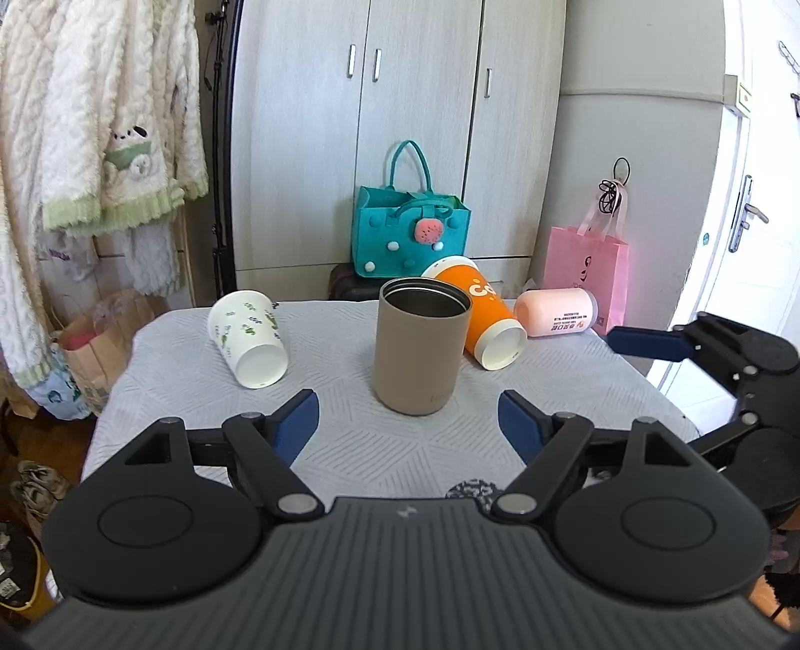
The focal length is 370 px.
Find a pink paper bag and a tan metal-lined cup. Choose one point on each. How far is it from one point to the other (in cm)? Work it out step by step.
Pink paper bag: at (588, 273), depth ~ 99.5 cm
Tan metal-lined cup: at (419, 350), depth ~ 28.3 cm
Gap across the image ~ 54.4 cm
Depth gap = 99.5 - 28.3 = 71.2 cm
Total distance = sqrt(gap across the image**2 + depth gap**2) = sqrt(54.4**2 + 71.2**2) = 89.6 cm
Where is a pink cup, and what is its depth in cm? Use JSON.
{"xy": [558, 313], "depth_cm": 44.6}
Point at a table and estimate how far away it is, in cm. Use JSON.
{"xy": [350, 450], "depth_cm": 27.5}
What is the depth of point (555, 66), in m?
1.015
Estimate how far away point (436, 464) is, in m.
0.271
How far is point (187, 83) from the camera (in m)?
0.659
